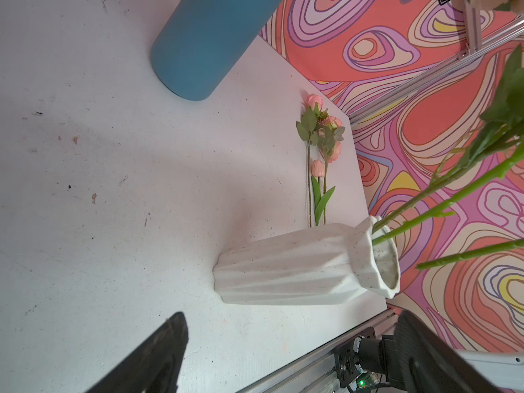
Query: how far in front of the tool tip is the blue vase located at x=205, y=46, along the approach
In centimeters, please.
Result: 28.4 centimeters.
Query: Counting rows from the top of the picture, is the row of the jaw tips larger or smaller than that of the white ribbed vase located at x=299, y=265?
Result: Larger.
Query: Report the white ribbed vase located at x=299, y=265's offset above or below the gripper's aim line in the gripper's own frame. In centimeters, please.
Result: 7.0 centimeters down.
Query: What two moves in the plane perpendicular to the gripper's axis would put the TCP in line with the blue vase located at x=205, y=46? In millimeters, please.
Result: 112 millimeters to the left, 121 millimeters up.
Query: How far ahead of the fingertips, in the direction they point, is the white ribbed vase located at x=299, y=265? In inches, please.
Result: 4.3 inches.
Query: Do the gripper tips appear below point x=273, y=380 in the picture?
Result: No.
